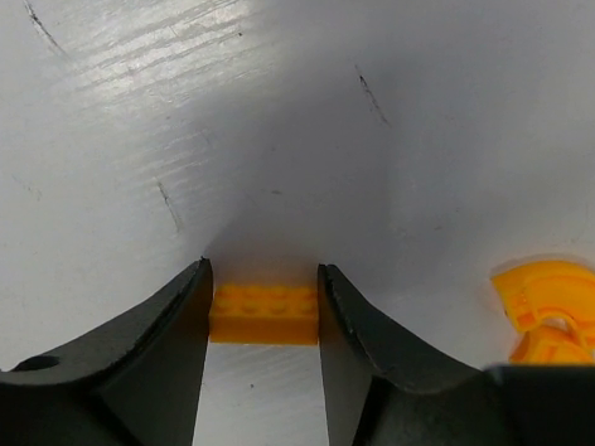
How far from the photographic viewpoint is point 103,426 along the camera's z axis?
0.058 m

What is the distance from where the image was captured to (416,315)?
156 millimetres

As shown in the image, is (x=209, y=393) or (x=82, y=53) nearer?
(x=82, y=53)

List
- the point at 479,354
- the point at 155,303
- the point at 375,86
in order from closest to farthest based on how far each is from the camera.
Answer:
the point at 155,303 → the point at 375,86 → the point at 479,354

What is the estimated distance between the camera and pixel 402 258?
0.148 meters

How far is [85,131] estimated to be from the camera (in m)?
0.133

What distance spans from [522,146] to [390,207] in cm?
3.9

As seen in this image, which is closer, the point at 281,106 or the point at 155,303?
the point at 155,303

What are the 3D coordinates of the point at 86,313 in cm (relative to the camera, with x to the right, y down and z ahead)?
(-6.8, 2.9, 15.7)

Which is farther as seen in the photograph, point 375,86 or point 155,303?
point 375,86

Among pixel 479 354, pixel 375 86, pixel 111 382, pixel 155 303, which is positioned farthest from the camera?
pixel 479 354

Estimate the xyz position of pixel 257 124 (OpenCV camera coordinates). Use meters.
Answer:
(-0.011, -0.027, 0.132)

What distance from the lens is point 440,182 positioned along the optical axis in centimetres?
13.8

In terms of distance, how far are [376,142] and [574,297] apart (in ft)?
0.250

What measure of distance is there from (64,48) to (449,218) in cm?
11.4

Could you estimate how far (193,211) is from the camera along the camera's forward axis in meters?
0.142

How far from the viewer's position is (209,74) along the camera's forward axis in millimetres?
127

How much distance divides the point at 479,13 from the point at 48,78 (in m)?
0.112

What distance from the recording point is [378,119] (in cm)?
13.1

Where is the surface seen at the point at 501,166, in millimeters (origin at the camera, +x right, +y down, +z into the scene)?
(56, -15, 136)

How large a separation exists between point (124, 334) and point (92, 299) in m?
0.075

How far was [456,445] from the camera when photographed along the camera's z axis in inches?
1.77

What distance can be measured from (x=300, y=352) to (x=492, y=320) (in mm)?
61
